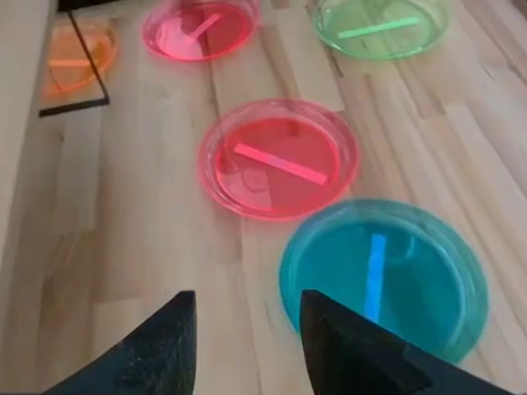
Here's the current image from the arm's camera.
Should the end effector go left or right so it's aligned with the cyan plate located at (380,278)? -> right
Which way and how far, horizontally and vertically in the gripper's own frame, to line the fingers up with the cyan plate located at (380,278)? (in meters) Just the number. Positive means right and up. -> 0.129, -0.102
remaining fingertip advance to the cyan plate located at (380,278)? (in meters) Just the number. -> 0.218
